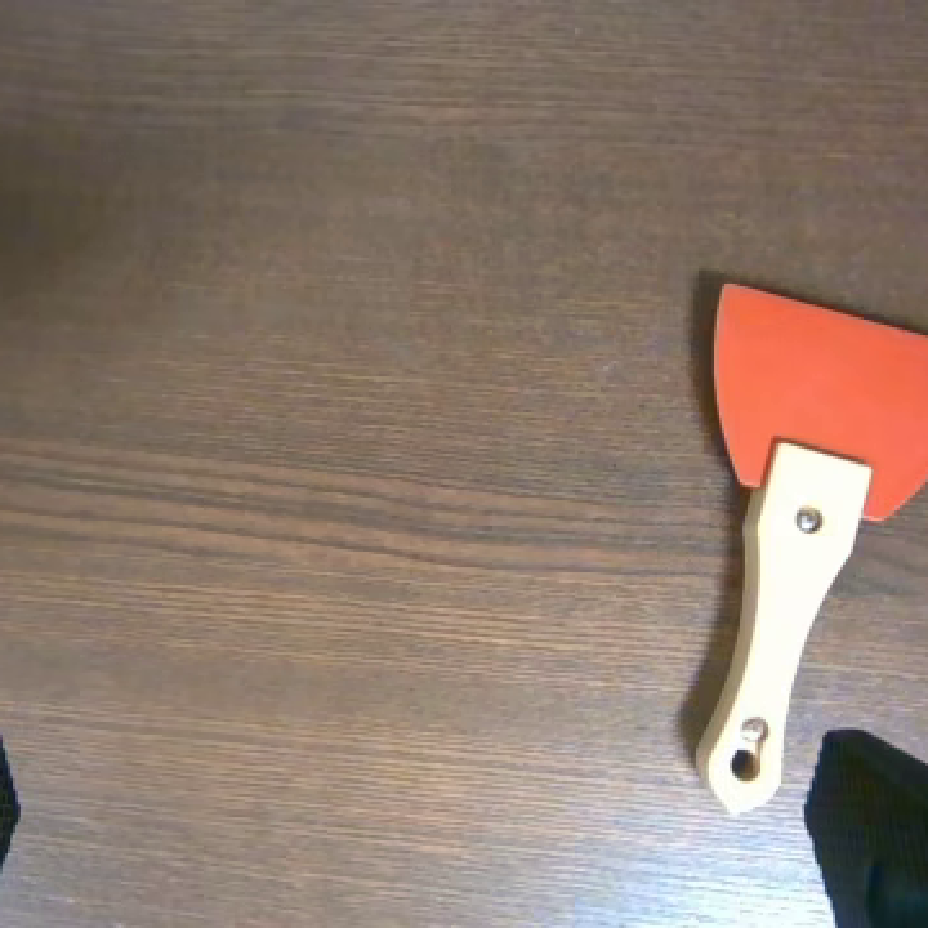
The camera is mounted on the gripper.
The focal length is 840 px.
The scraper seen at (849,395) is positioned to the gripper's right.
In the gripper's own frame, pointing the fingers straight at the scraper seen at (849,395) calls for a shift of 0.161 m to the right and 0.033 m down.
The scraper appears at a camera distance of 0.302 m.
